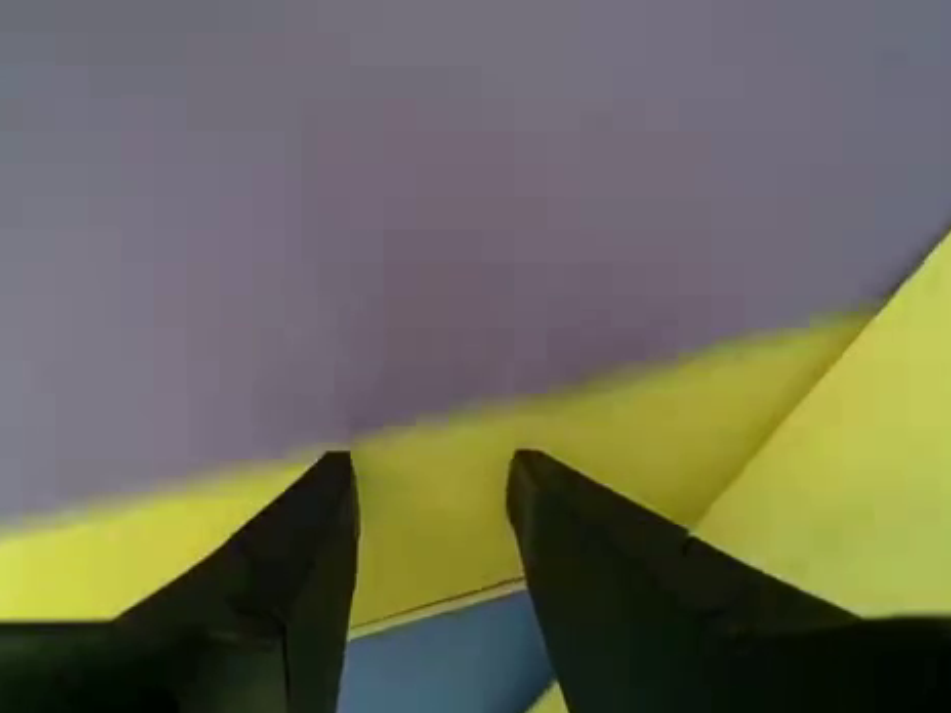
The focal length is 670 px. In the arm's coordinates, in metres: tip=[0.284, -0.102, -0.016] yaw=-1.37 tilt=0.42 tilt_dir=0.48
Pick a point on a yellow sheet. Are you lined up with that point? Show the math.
Yellow sheet: at (941, 515)
Where the gripper would land: (449, 485)
Gap right in the image ~ 0.073 m
Gap up in the image ~ -0.003 m
Image right, in the arm's axes = (cos(yaw), sin(yaw)) = (cos(-1.37), sin(-1.37)) = (0.199, -0.980)
Image up, in the arm's axes = (-sin(yaw), cos(yaw)) = (0.980, 0.199)
Move = gap right * image right + gap up * image up = 0.073 * (0.199, -0.980) + (-0.003) * (0.980, 0.199) = (0.012, -0.072) m
Target = tip + move = (0.284, -0.102) + (0.012, -0.072) = (0.296, -0.174) m
Distance to move = sqrt(0.012**2 + (-0.072)**2) = 0.073 m
Lined up (within 0.02 m)? 0.073 >= 0.02, so no
